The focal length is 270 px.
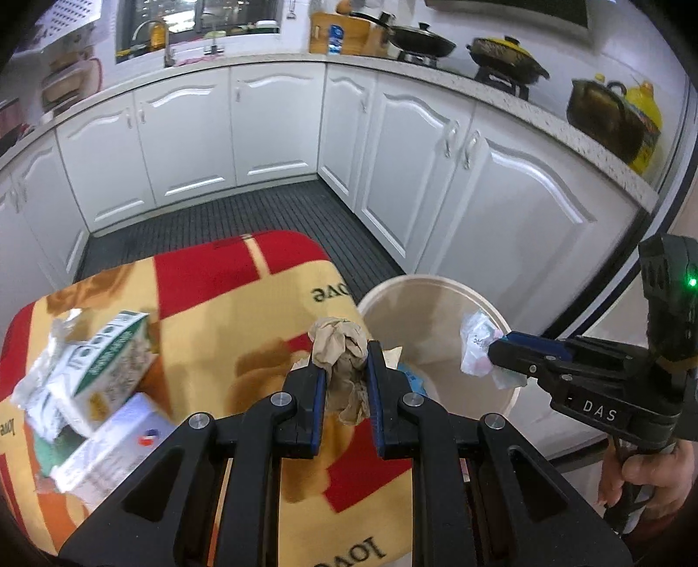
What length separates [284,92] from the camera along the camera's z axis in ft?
3.35

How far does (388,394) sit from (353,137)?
1.15 metres

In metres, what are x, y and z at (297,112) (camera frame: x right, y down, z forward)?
(-0.243, -0.869, 1.137)

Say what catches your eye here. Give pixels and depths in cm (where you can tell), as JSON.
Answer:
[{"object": "crumpled brown paper wad", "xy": [346, 357], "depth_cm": 10.5}, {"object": "red-and-yellow tablecloth", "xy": [244, 323], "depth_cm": 25.2}, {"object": "green-and-white carton", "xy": [103, 367]}, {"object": "white box", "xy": [114, 454]}, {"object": "cream trash bin", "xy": [436, 284], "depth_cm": 42.6}, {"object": "dark floor mat", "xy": [262, 210], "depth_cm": 126.7}]

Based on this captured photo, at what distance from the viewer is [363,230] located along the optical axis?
122.2 cm

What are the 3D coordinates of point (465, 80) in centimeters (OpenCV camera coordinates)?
(28.6, -48.9, 45.4)

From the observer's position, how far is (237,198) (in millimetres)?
1319

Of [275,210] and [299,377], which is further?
[275,210]

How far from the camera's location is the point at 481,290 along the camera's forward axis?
0.68m

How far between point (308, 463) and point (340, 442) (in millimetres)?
31

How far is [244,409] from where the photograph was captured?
0.20 metres

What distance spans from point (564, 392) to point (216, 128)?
55.46 inches

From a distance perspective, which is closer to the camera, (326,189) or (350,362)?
(350,362)

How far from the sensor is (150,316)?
0.781ft

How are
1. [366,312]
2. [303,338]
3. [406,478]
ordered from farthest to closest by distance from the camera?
1. [366,312]
2. [303,338]
3. [406,478]

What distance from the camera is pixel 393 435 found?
0.07 m

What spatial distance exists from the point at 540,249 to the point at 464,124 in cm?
36.1

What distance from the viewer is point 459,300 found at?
428mm
